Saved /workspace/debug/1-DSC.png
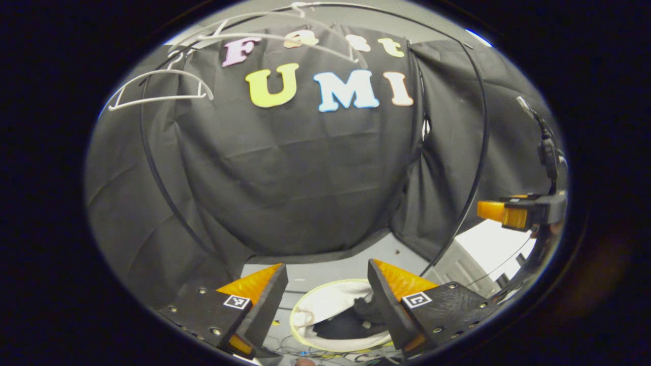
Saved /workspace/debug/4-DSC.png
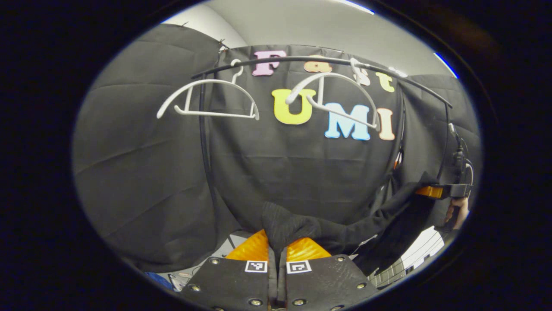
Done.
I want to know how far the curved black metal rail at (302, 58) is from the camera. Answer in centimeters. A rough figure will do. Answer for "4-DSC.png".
25
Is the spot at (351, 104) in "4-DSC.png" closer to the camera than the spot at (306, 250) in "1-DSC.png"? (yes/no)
Yes
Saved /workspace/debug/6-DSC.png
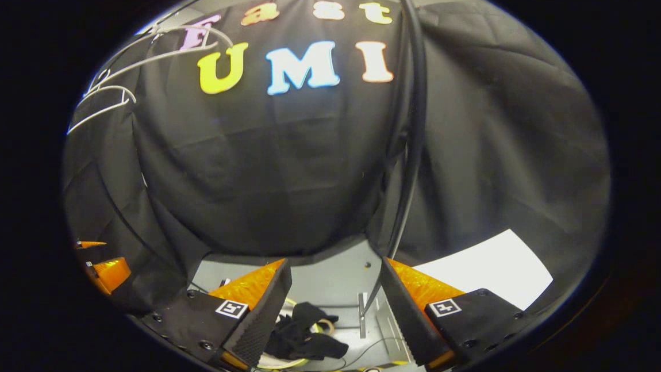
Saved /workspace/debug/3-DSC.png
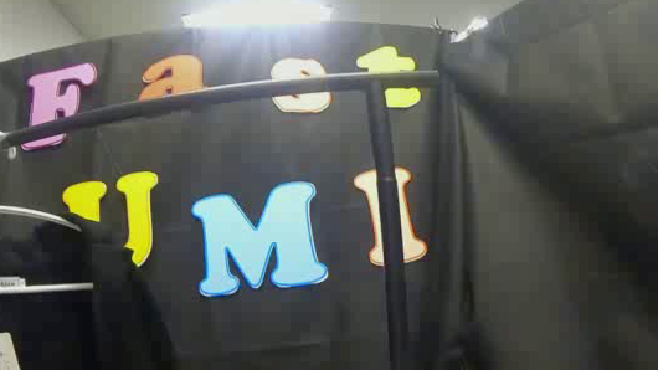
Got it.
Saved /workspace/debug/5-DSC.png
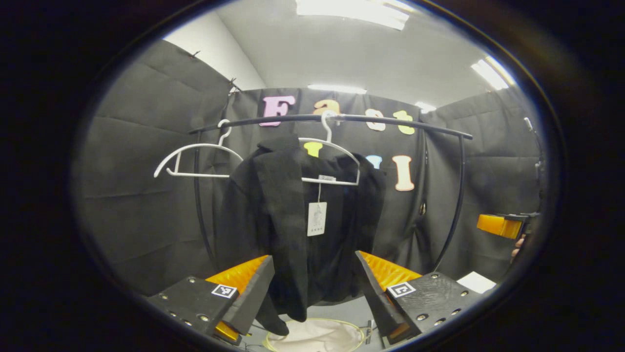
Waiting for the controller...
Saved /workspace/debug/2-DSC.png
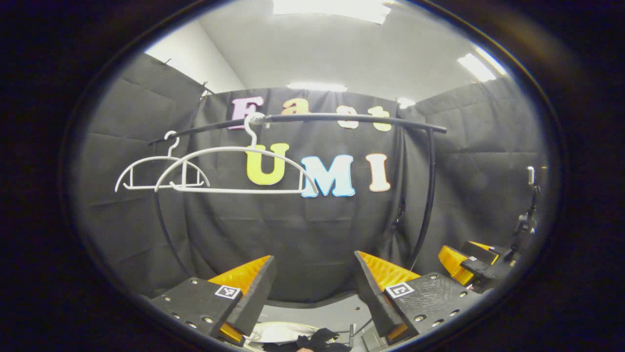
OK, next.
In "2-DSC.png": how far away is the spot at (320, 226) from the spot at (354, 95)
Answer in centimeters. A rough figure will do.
114
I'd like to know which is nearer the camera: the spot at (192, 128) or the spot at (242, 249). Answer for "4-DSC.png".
spot at (242, 249)
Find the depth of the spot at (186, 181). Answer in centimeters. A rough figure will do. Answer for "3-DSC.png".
108
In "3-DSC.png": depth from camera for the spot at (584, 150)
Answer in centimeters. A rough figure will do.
74
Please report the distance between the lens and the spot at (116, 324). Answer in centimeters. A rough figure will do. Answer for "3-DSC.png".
36
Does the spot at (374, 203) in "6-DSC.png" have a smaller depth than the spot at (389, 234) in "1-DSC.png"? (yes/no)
Yes
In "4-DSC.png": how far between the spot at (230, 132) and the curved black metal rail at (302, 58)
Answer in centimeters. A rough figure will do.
88
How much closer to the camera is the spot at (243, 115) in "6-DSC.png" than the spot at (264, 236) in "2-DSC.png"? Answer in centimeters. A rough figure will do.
22
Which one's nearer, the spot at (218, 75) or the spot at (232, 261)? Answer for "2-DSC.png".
spot at (232, 261)
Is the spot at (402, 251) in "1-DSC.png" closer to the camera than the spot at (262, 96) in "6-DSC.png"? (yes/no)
No
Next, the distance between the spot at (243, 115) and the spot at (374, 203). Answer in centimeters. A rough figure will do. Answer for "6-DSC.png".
93
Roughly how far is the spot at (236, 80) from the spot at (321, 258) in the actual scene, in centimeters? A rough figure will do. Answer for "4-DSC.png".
124
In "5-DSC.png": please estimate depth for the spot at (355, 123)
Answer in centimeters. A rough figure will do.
112
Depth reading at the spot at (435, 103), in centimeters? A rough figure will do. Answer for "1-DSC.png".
80
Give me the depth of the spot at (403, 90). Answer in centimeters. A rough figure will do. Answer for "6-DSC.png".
74
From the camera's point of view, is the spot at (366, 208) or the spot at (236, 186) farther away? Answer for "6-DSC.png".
spot at (366, 208)
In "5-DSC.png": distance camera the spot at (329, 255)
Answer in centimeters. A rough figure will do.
43
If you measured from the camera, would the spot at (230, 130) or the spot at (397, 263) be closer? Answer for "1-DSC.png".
spot at (230, 130)
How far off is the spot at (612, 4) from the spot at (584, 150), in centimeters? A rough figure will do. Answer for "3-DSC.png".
44
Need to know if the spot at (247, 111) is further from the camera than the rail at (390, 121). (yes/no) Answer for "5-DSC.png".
Yes
